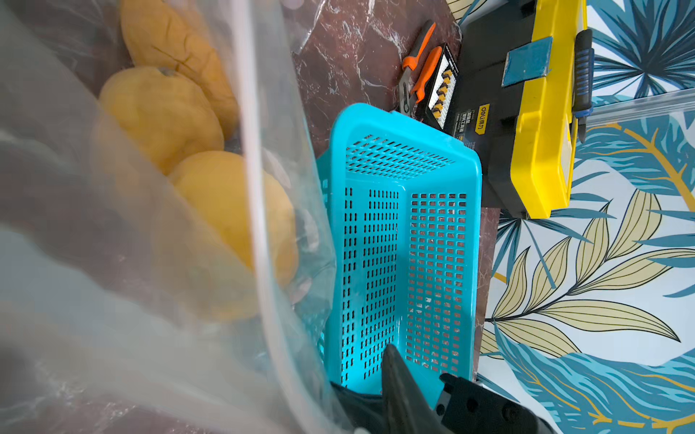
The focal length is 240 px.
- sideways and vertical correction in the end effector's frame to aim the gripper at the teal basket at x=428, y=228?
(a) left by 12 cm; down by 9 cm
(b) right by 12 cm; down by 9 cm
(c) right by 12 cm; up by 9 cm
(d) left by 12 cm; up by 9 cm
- (b)
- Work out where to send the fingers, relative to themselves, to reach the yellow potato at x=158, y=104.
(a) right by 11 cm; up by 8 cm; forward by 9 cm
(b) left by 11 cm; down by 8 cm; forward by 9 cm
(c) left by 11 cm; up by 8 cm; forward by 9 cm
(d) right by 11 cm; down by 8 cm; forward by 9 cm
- (c)
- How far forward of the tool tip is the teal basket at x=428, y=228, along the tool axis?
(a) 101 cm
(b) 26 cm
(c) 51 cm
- (b)
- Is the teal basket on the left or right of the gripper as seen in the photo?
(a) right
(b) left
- (a)
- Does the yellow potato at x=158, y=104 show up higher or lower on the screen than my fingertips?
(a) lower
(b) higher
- (b)
